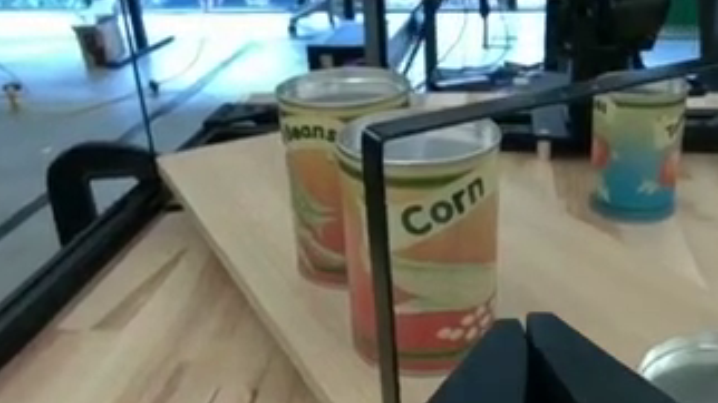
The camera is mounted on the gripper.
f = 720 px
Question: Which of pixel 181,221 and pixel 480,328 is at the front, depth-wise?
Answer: pixel 480,328

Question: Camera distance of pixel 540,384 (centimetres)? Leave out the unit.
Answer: 8.6

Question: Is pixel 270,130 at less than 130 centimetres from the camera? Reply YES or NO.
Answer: YES

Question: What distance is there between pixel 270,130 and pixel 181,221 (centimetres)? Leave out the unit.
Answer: 18.0

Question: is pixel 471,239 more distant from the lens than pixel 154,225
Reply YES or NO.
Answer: NO

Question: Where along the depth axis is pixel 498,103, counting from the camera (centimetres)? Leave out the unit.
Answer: 20.8

